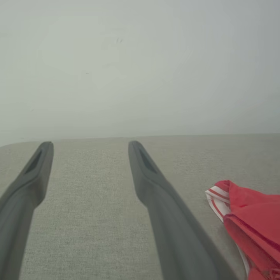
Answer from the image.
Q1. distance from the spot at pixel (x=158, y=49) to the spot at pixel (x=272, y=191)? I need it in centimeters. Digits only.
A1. 47.6

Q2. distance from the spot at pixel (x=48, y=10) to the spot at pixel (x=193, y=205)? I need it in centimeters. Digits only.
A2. 62.9

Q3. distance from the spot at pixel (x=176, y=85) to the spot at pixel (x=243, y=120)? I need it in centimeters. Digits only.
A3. 29.0

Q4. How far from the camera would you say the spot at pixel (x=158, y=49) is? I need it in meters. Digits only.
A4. 0.615

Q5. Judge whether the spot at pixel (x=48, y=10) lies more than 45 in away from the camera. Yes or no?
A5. no

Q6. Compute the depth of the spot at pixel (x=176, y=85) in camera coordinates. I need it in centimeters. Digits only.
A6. 67.4

